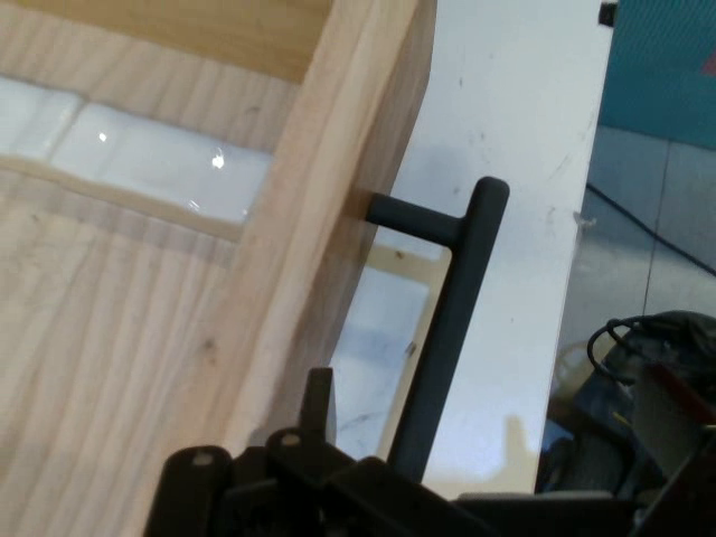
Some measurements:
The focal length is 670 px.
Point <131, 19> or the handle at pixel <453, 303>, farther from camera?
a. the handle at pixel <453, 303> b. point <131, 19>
b
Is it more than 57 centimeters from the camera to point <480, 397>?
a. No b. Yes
a
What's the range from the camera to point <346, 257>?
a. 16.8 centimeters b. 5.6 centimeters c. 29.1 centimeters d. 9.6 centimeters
c
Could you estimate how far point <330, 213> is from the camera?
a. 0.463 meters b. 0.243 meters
b
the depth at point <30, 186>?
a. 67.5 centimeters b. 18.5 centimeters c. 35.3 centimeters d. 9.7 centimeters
c
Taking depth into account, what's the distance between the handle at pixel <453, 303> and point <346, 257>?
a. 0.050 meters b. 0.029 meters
a
